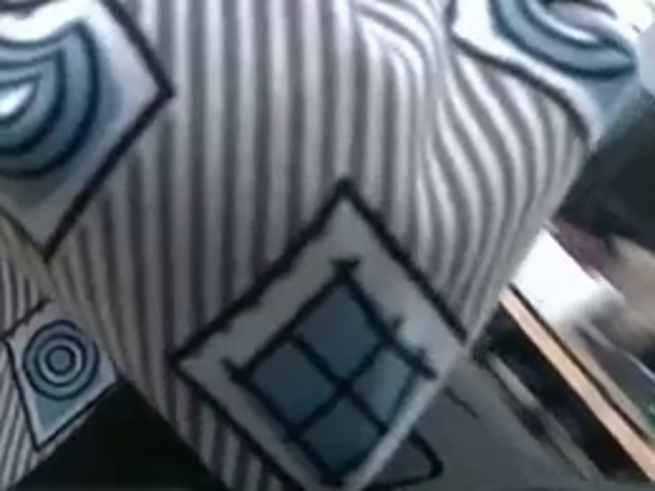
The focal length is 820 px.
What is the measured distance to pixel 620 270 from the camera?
3.517 m

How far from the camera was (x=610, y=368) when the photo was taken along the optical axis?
11.251 ft

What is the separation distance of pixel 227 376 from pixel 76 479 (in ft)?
0.050

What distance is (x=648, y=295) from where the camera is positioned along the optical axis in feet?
11.356

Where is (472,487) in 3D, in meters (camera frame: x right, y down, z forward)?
(0.010, 0.017, 0.061)

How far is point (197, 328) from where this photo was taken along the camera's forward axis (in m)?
0.067

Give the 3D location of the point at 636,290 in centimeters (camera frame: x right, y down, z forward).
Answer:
(116.7, 16.6, 347.2)

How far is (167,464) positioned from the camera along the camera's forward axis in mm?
62

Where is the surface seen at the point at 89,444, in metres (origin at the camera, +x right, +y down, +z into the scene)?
(-0.019, 0.016, 0.063)

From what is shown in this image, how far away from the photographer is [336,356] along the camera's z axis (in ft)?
0.227

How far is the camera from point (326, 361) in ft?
0.227

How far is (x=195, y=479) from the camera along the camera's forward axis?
61mm

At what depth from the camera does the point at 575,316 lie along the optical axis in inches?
135.07
